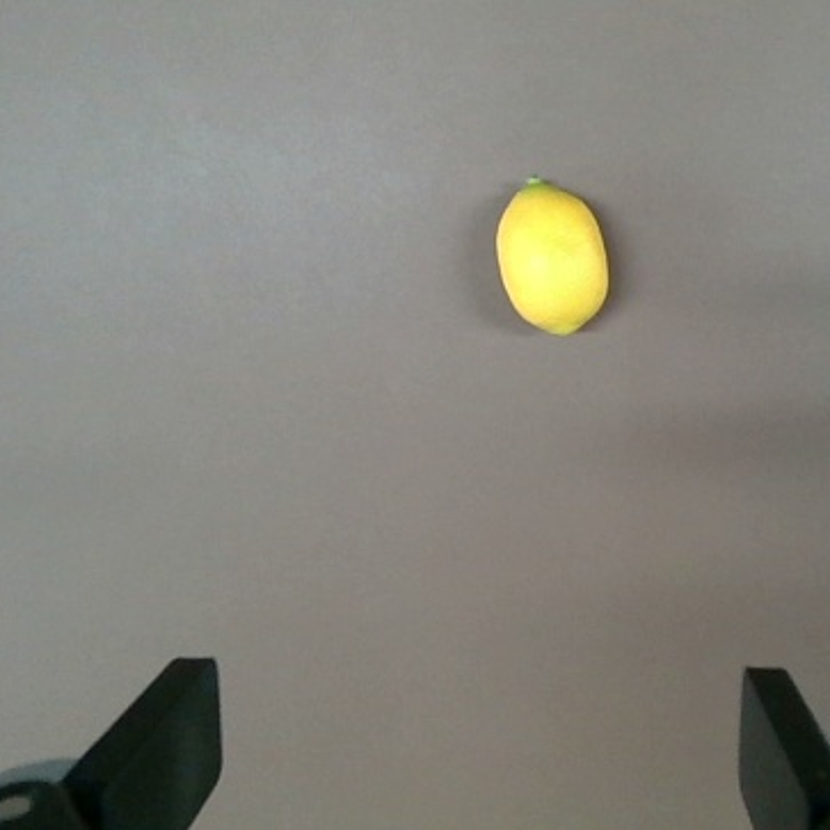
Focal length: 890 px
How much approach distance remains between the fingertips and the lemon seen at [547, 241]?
34.5cm
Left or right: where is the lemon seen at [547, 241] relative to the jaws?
right
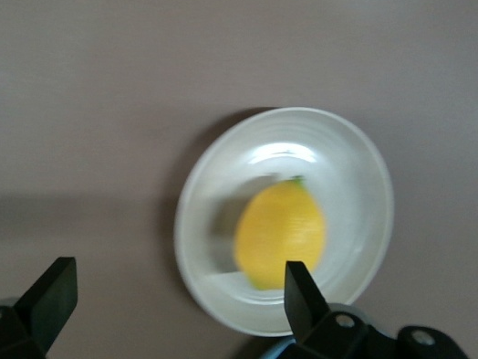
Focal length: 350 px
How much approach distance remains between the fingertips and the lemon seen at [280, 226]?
9.0cm
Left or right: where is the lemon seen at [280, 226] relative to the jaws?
right
